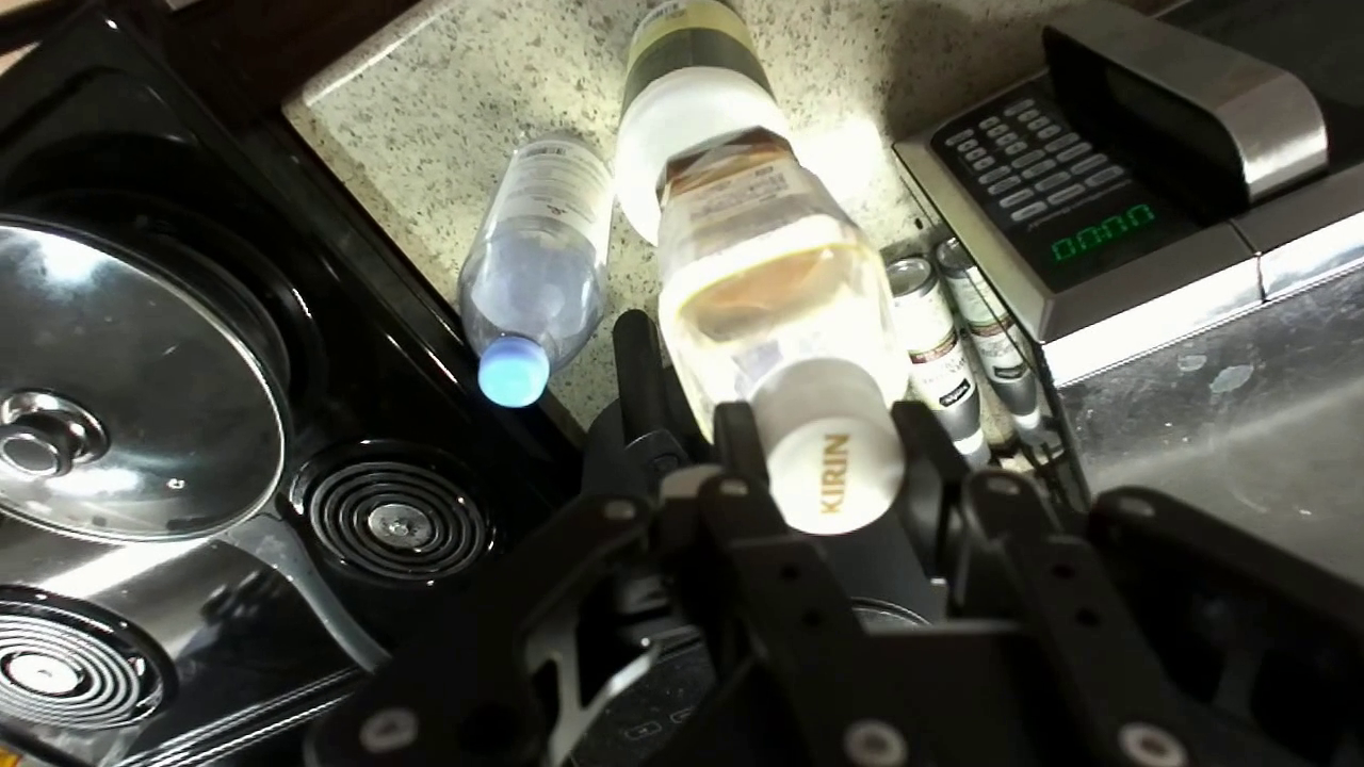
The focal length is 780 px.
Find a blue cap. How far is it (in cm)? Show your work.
Position in the image: (514, 365)
Edge pixels: (478, 371), (549, 371)
Span in the image = 549 − 478 = 71 px
Actual span ≈ 3.2 cm
Distance = focal length × actual span ÷ span in the image = 780 × 3.2 ÷ 71 = 35.2 cm
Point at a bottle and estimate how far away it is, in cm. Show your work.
Position in the image: (533, 278)
Edge pixels: (473, 244), (604, 300)
Span in the image = √((604 − 473)² + (300 − 244)²) = 142 px
Actual span ≈ 7.5 cm
Distance = focal length × actual span ÷ span in the image = 780 × 7.5 ÷ 142 = 41.2 cm
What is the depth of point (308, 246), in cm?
54.1
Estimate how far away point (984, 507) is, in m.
0.122
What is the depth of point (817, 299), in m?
0.184
